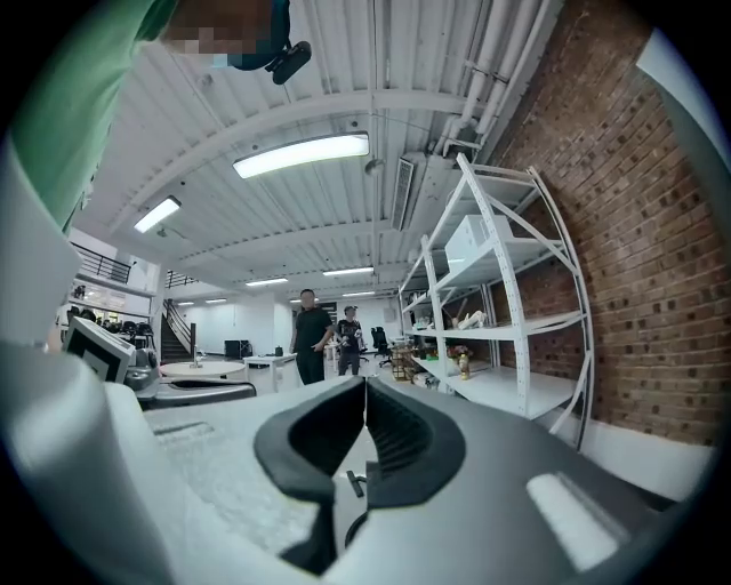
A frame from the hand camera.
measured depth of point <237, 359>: 4.90 m
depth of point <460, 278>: 1.21 m
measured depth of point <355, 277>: 5.49 m
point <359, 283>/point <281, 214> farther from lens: Point <359, 283>
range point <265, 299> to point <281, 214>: 3.75 m
